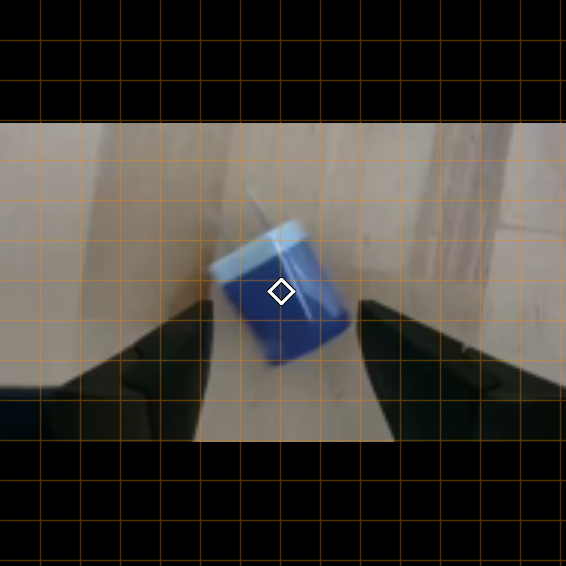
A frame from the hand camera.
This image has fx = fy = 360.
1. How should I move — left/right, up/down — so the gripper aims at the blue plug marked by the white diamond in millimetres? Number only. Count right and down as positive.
[-2, -13]
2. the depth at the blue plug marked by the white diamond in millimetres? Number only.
96
